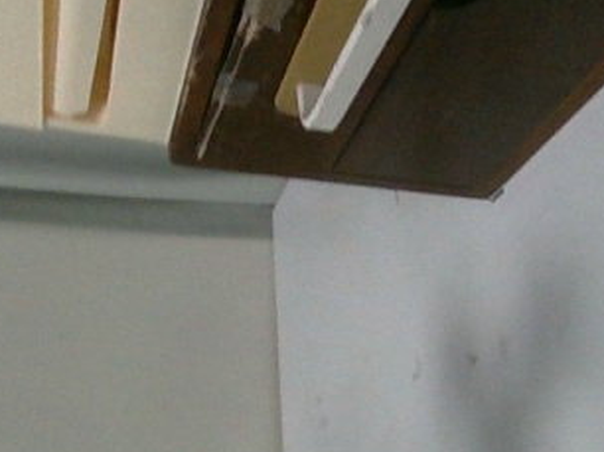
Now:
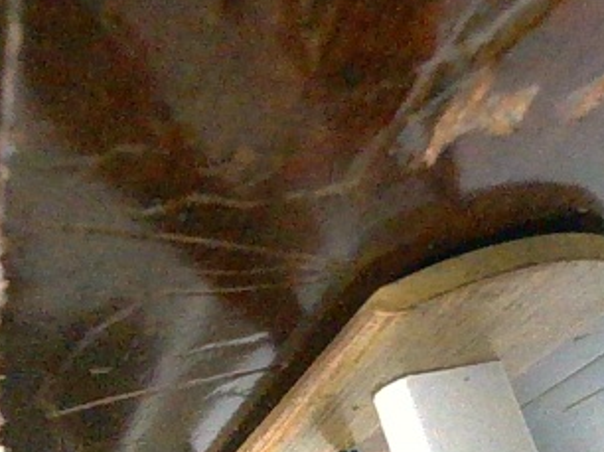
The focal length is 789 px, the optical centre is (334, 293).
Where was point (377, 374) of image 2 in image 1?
out of view
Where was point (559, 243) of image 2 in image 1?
out of view
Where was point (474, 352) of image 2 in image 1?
out of view
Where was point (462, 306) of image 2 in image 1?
out of view
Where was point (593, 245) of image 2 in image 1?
out of view
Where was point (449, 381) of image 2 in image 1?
out of view
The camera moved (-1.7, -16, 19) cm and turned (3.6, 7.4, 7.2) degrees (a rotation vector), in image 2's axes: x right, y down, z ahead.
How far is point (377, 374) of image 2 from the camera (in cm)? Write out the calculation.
Same point in image 1: out of view, so can't triangulate
Estimated depth ~ 7.2 cm
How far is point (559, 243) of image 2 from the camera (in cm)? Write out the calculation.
Same point in image 1: out of view, so can't triangulate
Estimated depth ~ 6.3 cm
